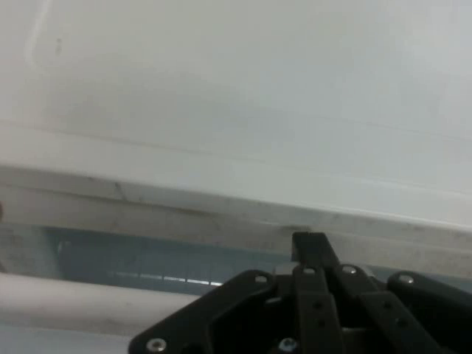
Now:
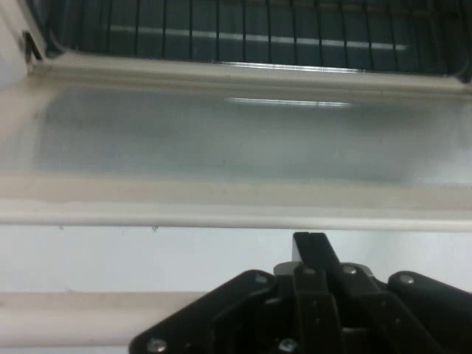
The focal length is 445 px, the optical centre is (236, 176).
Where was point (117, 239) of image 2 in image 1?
out of view
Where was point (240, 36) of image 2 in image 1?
hidden
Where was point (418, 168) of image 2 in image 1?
out of view
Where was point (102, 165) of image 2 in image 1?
out of view
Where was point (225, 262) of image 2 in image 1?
out of view
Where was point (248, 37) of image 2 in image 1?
hidden
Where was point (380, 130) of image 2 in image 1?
out of view
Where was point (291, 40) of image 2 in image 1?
hidden
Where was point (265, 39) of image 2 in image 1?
hidden
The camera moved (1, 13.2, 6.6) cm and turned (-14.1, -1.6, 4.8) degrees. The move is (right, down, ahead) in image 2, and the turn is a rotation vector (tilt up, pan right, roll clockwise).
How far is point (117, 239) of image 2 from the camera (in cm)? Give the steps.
Match in image 1: out of view, so can't triangulate
Depth by eye ≈ 37.2 cm
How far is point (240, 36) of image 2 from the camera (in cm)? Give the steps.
Match in image 1: hidden, so can't triangulate
Depth by eye ≈ 41.3 cm
